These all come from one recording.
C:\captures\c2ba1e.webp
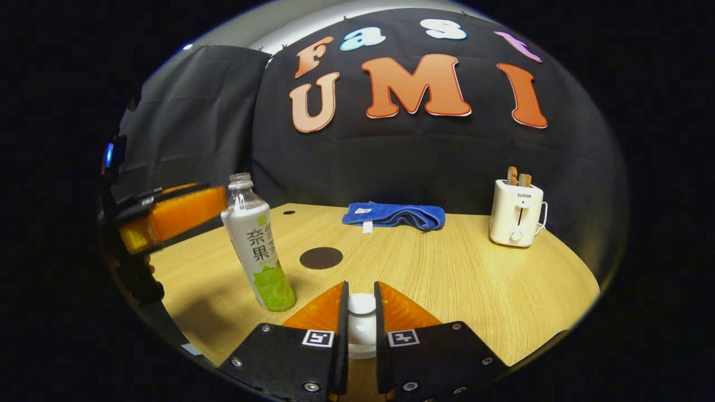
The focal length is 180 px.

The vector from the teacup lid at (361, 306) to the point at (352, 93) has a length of 724 millimetres.
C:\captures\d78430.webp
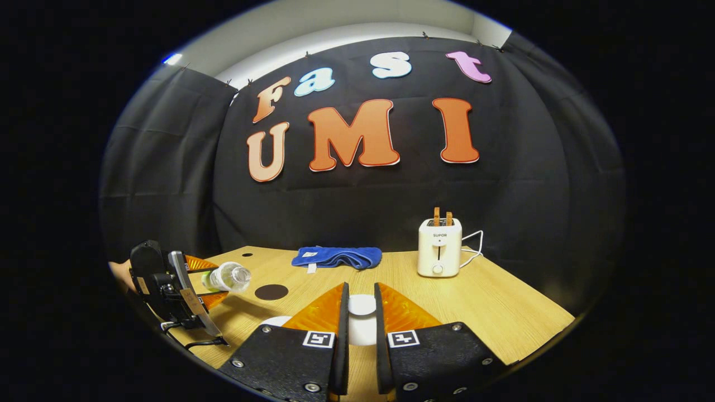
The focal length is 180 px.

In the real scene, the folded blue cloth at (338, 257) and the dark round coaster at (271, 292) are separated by 268 millimetres, point to point.
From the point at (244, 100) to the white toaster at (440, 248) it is 1440 millimetres.
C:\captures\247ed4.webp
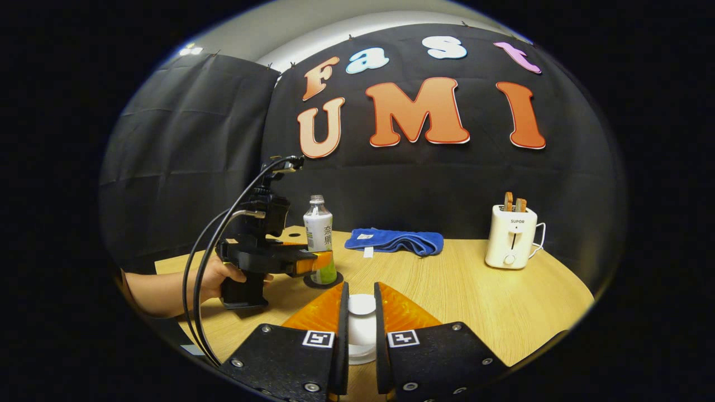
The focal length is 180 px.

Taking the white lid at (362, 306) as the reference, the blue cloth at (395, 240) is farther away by 442 millimetres.
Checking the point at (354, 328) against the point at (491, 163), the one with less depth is the point at (354, 328).
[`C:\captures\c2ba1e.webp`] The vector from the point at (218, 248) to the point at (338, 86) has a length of 799 millimetres.
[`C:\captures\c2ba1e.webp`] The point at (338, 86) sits 569 millimetres from the camera.
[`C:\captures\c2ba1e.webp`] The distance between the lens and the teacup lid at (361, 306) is 111 millimetres.
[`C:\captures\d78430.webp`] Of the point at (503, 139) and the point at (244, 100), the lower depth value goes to the point at (503, 139).
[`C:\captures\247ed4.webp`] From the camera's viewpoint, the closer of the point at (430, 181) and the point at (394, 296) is the point at (394, 296).
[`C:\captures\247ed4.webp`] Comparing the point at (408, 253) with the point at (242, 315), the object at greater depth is the point at (408, 253).
